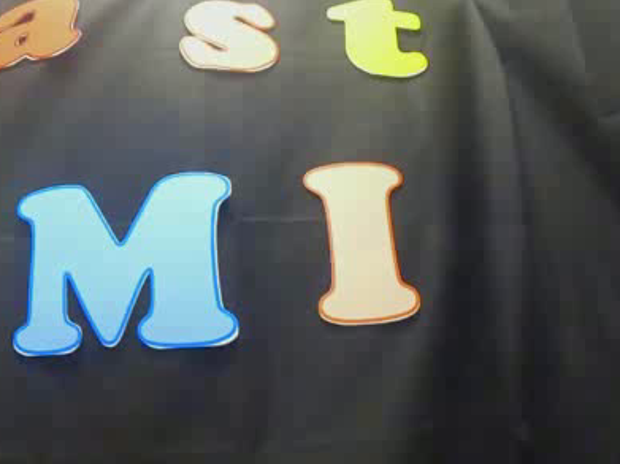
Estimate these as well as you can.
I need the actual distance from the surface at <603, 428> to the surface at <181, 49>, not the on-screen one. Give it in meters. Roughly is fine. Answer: Around 1.00 meters.
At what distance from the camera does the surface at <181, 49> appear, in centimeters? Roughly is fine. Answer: Depth: 89 centimeters.
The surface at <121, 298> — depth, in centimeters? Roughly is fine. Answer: Somewhere near 71 centimeters.
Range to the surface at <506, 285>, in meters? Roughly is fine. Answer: 0.83 meters from the camera.
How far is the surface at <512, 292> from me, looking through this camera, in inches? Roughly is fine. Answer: About 33 inches from the camera.
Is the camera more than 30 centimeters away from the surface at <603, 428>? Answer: yes
